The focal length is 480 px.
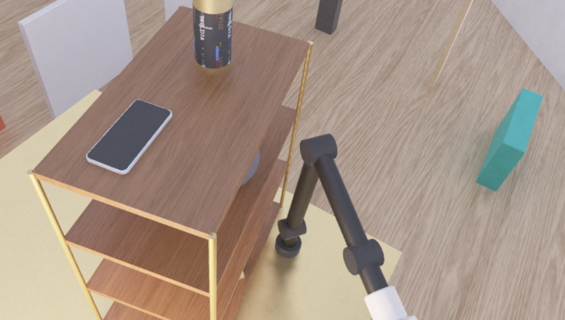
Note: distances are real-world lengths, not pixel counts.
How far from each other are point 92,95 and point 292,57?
977 millimetres

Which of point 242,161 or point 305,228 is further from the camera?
point 305,228

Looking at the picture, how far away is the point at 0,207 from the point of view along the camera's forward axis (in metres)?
1.35

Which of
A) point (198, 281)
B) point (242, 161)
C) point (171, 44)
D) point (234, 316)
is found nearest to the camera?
point (242, 161)

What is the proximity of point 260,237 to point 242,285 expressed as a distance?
0.494ft

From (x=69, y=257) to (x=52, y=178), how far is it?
251 millimetres

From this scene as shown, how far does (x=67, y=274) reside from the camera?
4.088 ft

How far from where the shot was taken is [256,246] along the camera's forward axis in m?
1.34

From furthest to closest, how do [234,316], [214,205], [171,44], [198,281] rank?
[234,316], [171,44], [198,281], [214,205]

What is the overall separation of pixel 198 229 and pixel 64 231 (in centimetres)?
80.1

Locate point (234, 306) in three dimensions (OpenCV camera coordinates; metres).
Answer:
(-0.120, 0.370, 1.222)

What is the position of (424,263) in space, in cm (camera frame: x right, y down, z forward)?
(69.8, 50.7, 238.3)

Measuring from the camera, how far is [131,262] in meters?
0.85

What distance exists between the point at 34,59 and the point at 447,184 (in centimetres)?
227.8

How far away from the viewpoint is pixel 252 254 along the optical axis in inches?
52.04

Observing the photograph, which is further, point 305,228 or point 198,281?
point 305,228

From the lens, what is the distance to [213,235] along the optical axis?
684mm

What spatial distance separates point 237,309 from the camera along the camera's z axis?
3.996 ft

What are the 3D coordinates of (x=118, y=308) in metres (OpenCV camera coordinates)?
(-0.403, 0.364, 1.187)

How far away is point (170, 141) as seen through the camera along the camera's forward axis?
0.79 metres

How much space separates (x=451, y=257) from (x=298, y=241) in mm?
1368

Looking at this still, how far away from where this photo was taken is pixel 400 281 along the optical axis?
2.31 m
